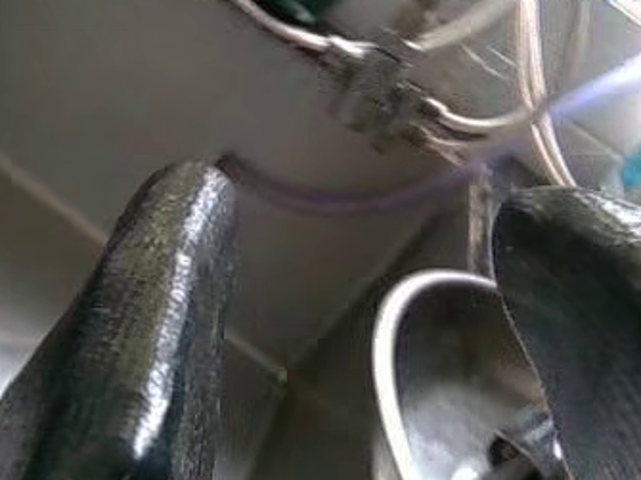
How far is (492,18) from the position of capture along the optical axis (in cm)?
51.0

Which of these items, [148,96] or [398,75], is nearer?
[398,75]

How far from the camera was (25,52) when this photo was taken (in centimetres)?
54.8

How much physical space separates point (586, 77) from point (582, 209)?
0.481 metres

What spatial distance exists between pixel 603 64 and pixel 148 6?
31.3 cm

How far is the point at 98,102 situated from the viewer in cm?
55.4

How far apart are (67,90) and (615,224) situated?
0.533 m

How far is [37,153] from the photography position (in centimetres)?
58.1

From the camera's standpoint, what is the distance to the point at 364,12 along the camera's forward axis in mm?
551

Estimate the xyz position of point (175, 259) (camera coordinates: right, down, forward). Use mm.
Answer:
(-14, 2, 71)

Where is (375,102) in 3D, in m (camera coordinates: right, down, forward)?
(0.028, -0.071, 0.398)

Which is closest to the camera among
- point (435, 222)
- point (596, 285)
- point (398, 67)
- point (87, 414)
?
point (87, 414)

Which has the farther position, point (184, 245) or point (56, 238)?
point (56, 238)

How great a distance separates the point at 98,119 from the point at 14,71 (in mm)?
74

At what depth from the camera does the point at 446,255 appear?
1.489 feet

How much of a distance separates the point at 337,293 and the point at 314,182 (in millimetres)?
87

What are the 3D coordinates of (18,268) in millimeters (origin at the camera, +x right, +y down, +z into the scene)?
(-215, 20, 536)

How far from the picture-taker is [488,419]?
0.240 metres

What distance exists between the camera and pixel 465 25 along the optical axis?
0.521 metres

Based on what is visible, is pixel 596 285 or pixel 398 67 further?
pixel 398 67

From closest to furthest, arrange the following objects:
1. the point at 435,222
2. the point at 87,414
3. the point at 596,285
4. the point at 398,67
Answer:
1. the point at 87,414
2. the point at 596,285
3. the point at 398,67
4. the point at 435,222

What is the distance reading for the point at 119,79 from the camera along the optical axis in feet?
1.783
